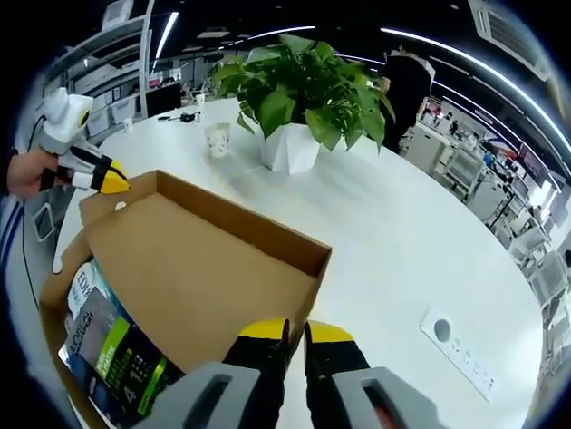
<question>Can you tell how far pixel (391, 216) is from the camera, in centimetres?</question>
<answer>37.0 cm</answer>
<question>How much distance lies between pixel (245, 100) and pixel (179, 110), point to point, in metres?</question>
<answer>1.001 m</answer>
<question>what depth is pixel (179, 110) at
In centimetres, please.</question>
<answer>99.2 cm</answer>
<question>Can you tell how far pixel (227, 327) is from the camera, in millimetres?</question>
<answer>125 mm</answer>
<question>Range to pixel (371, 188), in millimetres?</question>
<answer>443 mm</answer>
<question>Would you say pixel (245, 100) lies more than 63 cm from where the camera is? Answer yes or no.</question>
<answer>No</answer>
